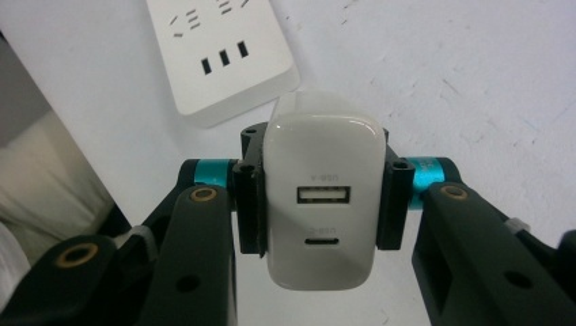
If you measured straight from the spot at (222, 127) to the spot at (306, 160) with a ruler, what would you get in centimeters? Somewhere around 15.5 cm.
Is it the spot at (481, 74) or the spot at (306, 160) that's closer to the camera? The closer one is the spot at (306, 160).
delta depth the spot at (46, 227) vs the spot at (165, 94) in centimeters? The gap is 16.6 cm.
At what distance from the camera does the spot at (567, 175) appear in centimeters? Depth: 17.6 cm.
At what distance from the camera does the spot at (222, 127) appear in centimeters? Somewhere near 22.5 cm.
